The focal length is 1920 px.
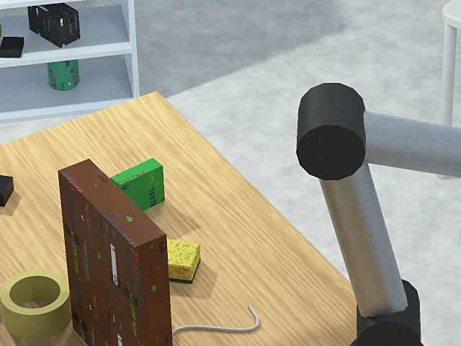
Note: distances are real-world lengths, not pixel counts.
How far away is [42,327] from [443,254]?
167.5 cm

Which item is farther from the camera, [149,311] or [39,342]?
[39,342]

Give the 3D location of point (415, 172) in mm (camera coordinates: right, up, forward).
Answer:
(440, 1, 4585)

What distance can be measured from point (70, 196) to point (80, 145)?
0.565 meters

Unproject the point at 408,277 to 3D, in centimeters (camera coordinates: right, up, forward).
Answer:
(39.6, -23.3, 427.4)

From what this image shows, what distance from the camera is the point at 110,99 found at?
483.9 cm

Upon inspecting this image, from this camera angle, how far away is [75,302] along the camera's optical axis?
282.1 cm

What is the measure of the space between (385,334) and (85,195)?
0.457 meters

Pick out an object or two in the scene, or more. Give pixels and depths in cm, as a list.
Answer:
- box (113,263): 263.5 cm

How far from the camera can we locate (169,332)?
2674 millimetres

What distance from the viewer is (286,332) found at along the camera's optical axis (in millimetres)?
2852

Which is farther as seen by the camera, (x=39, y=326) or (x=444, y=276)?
(x=444, y=276)

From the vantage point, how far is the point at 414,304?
2.711 metres

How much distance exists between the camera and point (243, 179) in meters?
3.159

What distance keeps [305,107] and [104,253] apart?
0.359 m

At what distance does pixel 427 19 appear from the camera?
513.1cm

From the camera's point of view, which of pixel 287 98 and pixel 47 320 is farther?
pixel 287 98

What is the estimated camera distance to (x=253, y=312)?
2883 millimetres
